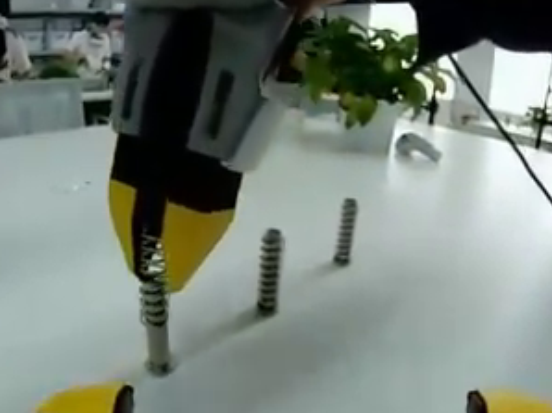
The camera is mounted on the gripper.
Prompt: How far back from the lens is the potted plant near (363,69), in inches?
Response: About 32.6 in.

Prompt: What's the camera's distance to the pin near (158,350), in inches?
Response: It's about 7.6 in away.

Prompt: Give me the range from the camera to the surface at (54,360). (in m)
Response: Somewhere near 0.192 m.

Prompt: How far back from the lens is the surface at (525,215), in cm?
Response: Close to 52.6 cm.

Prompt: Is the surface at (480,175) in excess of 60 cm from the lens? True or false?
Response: true

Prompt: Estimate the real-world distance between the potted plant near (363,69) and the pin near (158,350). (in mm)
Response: 784 mm

